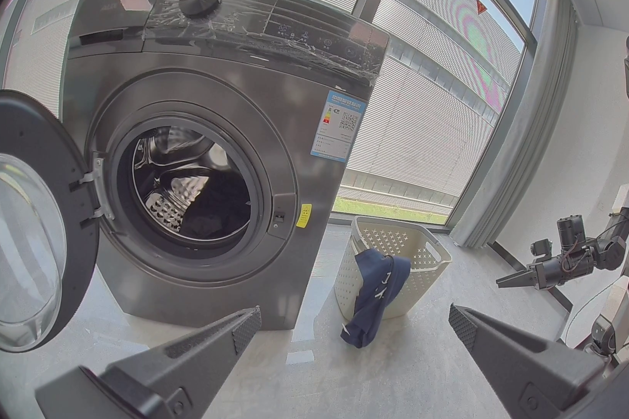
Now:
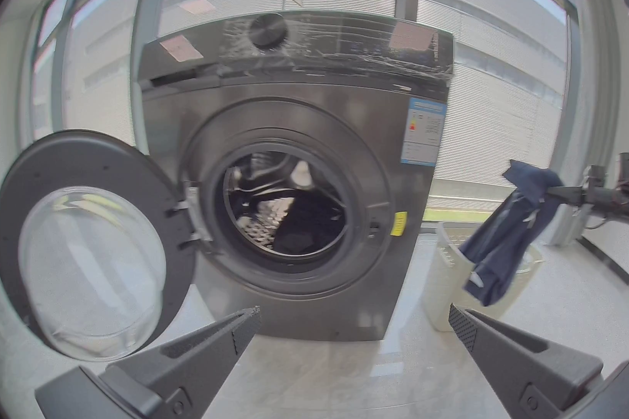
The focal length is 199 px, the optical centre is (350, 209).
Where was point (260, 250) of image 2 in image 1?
[165, 232]
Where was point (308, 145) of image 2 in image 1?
[218, 125]
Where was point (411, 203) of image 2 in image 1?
[318, 196]
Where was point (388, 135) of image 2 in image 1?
[300, 126]
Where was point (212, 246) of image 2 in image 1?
[114, 225]
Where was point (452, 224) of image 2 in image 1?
[369, 218]
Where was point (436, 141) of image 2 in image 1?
[350, 138]
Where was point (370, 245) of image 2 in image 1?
[274, 235]
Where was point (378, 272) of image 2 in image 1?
[283, 262]
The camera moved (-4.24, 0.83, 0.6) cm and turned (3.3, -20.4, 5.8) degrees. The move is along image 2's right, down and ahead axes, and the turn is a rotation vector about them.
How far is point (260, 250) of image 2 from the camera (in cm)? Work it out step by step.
In image 1: (165, 232)
Lens distortion: too large to triangulate
Estimated depth: about 48.6 cm
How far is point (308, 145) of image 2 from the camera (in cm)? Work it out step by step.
In image 1: (218, 125)
Lens distortion: too large to triangulate
Estimated depth: about 31.7 cm
